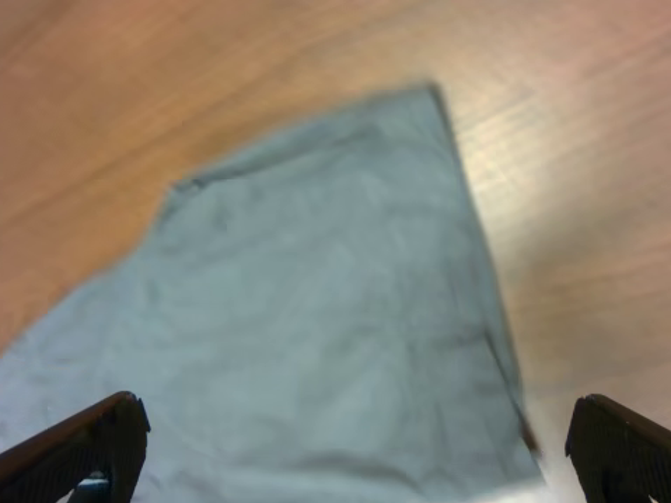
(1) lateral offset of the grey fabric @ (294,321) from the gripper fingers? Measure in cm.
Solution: left by 5
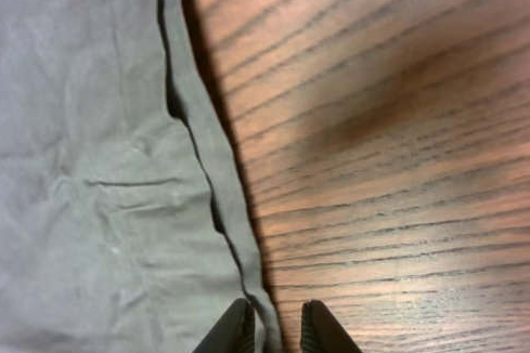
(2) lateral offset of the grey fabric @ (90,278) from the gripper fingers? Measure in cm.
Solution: left by 10
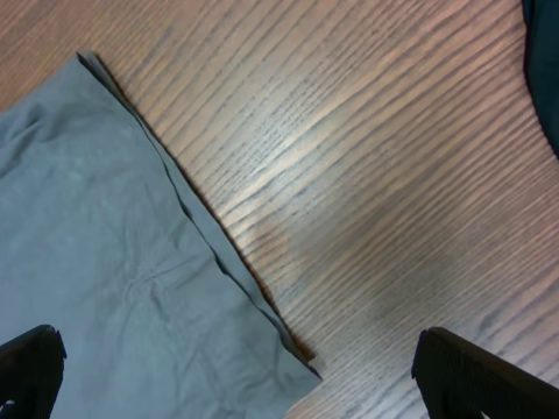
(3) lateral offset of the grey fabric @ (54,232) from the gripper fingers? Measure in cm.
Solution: left by 15
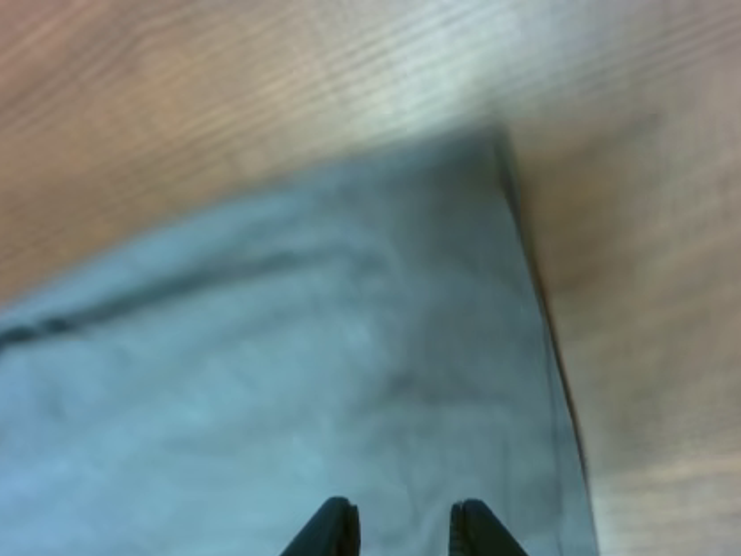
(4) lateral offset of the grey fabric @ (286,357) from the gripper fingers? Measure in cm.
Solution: left by 5
